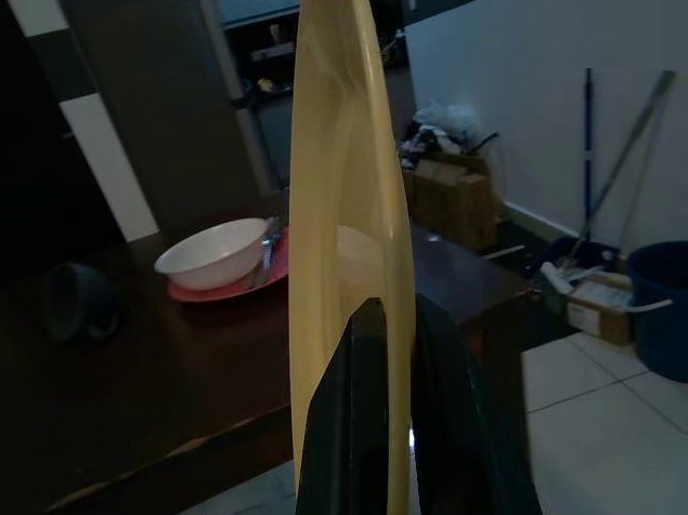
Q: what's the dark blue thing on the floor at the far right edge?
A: It's a bucket.
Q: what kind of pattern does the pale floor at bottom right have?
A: It has large light tiles with thin dark grout lines between them.
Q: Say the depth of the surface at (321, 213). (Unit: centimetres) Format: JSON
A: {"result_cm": 20.4}
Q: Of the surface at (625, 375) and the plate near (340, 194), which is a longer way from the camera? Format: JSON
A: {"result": "surface at (625, 375)"}
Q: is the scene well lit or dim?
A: It's dim, with the left side of the picture especially dark.
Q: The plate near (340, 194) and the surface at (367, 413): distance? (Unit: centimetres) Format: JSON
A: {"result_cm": 12.7}
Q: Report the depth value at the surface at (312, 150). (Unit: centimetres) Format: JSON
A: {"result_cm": 19.5}
